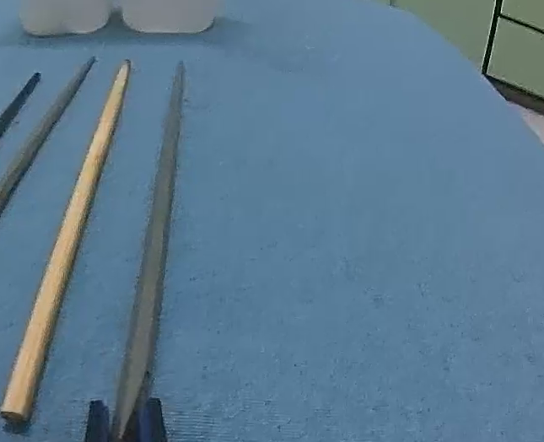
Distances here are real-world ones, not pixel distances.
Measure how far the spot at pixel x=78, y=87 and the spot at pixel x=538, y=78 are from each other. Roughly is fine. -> 1.76 m
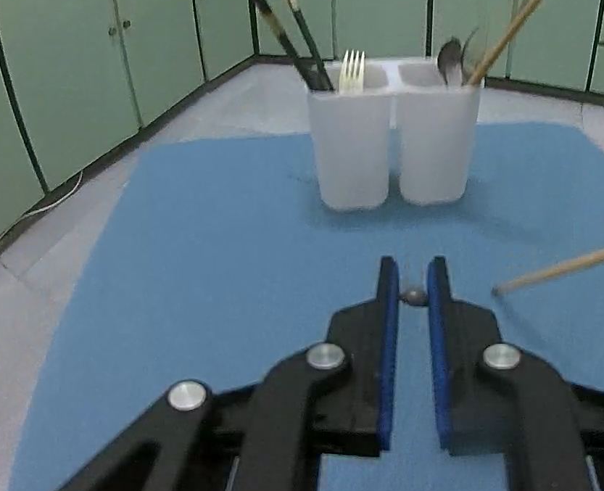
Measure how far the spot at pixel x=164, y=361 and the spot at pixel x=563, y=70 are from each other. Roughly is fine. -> 1.84 m
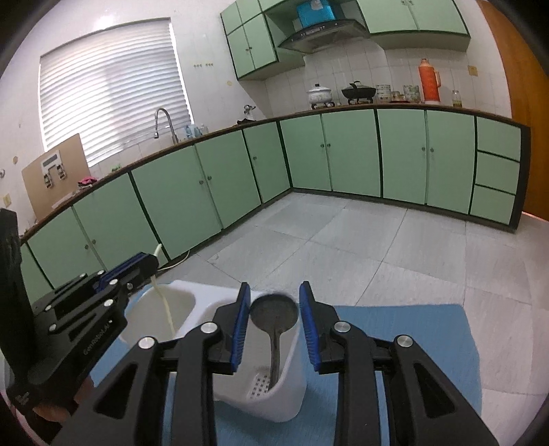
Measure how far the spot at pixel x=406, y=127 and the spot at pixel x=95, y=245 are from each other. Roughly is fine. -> 2.10 m
